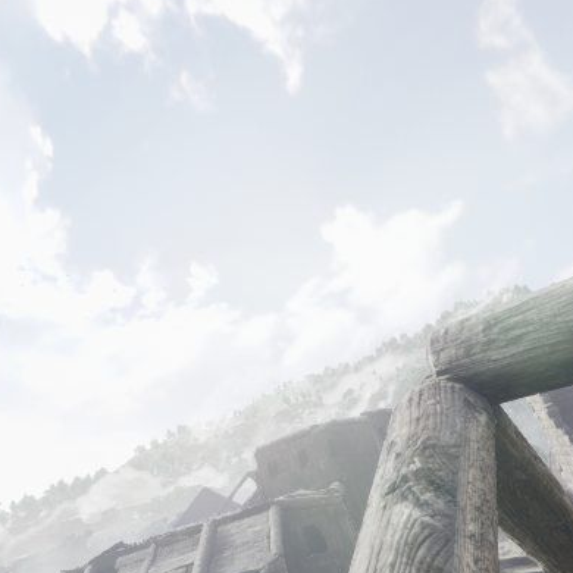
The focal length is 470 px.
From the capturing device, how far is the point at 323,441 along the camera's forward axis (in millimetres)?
27309

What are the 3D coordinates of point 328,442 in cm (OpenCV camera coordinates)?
(260, 941, 2816)

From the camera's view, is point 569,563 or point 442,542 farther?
point 569,563

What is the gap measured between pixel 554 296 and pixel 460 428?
27.8 inches

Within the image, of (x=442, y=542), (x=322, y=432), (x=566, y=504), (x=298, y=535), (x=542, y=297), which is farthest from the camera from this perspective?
(x=322, y=432)

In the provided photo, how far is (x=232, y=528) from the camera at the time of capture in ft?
56.5

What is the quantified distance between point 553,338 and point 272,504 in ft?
58.2

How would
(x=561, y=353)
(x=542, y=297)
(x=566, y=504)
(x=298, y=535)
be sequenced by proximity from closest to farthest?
(x=561, y=353), (x=542, y=297), (x=566, y=504), (x=298, y=535)

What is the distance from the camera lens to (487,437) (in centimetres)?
189

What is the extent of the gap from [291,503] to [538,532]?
644 inches

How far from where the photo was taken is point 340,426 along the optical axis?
28.7m

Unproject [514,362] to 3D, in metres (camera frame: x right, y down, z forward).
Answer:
(0.99, 0.33, 1.99)

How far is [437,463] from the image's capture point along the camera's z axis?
66.9 inches

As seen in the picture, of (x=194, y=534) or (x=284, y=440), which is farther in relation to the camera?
(x=284, y=440)

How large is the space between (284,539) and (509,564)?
8006 mm

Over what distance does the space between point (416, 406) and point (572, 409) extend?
25381mm

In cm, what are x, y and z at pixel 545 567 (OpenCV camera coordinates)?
(176, 190, 311)

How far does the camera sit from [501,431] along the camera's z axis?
226 centimetres

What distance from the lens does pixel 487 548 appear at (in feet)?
4.78

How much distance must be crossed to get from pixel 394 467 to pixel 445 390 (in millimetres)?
489

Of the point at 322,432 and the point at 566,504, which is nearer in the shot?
the point at 566,504

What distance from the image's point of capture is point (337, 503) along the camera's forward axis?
17.3 meters

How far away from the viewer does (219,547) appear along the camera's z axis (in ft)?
53.8
